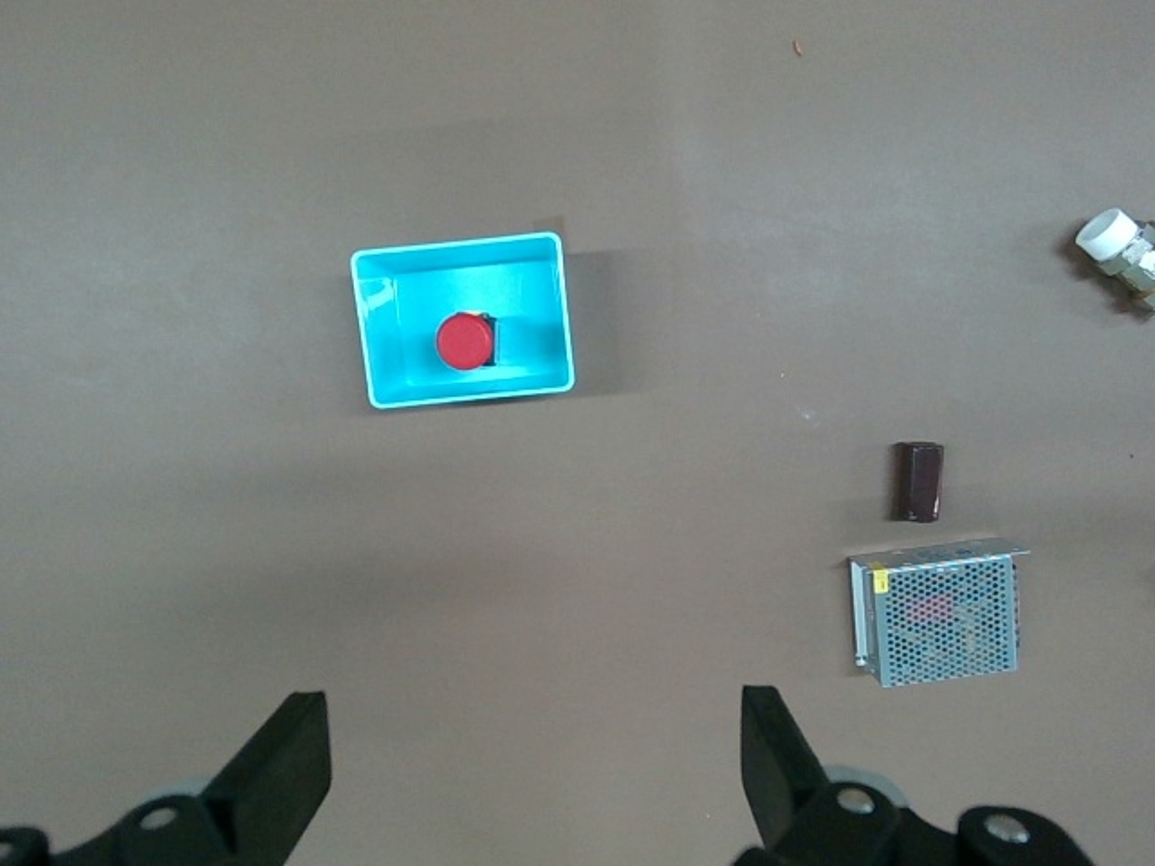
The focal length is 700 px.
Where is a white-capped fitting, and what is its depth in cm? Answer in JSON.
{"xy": [1112, 230], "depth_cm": 50.5}
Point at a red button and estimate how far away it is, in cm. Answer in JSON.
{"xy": [466, 332], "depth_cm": 46.9}
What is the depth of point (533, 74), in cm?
51.8
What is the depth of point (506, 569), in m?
0.57
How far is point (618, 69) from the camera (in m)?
0.52
